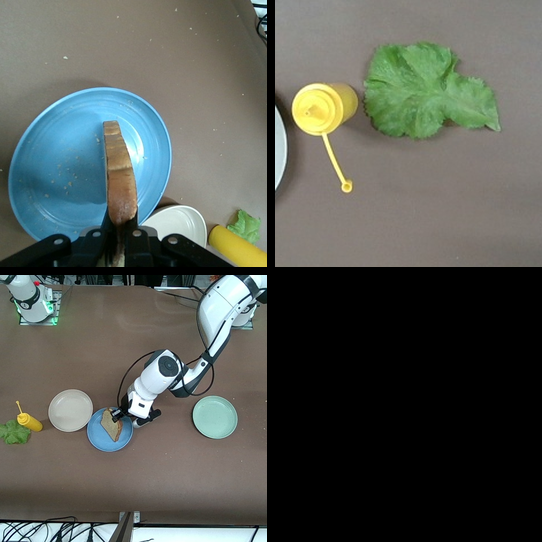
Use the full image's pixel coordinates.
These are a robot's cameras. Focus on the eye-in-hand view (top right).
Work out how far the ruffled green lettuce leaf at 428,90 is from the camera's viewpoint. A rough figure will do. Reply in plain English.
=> The ruffled green lettuce leaf at 428,90 appears at a camera distance of 20 inches.
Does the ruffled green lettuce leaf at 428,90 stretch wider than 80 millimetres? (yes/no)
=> yes
